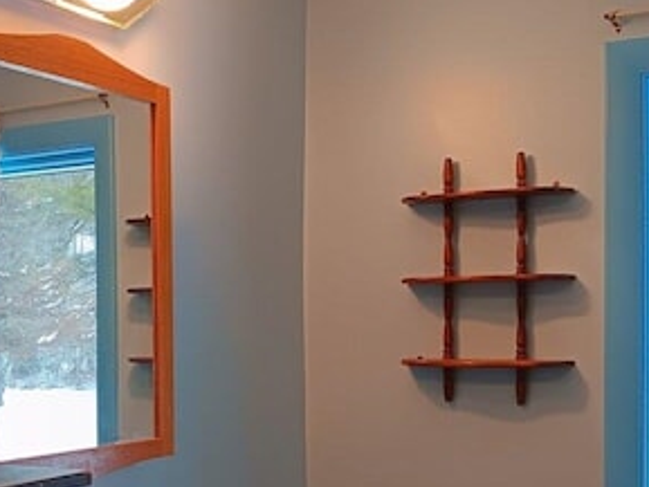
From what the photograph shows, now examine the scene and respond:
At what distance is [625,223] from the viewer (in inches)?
94.8

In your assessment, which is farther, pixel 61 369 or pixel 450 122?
pixel 450 122

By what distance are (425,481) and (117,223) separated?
3.18ft

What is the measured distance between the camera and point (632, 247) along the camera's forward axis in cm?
240

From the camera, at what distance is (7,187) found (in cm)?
176

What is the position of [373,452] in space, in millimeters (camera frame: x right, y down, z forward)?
(110, 465, 2611)

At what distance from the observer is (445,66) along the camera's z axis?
259cm

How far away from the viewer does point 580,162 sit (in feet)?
8.05

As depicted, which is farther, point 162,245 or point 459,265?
point 459,265

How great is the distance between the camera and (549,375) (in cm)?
245

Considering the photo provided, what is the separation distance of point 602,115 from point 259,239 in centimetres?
73

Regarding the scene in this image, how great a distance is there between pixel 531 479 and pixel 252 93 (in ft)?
3.26

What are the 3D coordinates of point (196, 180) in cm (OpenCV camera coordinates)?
(-25, -12, 230)

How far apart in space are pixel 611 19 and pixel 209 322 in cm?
99

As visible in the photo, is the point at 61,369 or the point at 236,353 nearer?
the point at 61,369

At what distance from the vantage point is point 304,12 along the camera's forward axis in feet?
8.95

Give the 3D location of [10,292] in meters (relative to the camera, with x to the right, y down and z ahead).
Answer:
(-0.48, 0.07, 1.75)

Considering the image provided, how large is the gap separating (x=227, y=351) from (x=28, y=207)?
0.69 metres

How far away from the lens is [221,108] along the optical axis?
2401 millimetres

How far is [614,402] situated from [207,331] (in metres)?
0.82

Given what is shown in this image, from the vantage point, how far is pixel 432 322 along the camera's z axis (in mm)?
2564
